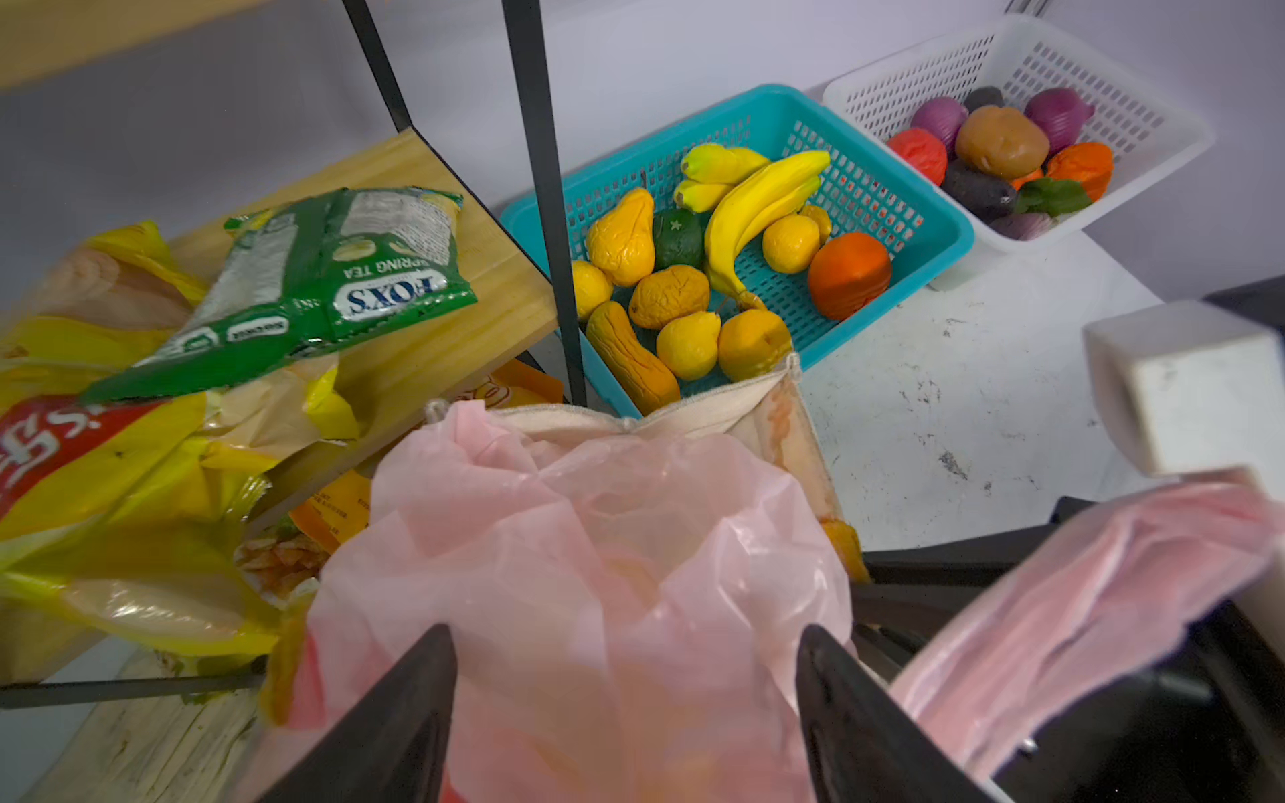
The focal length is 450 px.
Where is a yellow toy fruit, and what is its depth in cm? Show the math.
Location: (689, 336)
Edge pixels: (684, 379), (691, 314)
Apparent size = √((691 - 684)² + (379 - 314)²) = 65 px
Actual size ≈ 5.5 cm
Depth = focal length × actual size / apparent size = 450 × 5.5 / 65 = 38.1 cm
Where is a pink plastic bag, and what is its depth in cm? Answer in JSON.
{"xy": [1024, 664], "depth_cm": 11.0}
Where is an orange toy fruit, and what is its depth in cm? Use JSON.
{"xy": [850, 274], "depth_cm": 42.3}
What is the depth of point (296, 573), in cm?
31.3
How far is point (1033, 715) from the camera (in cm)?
10.8
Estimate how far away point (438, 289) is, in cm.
19.0
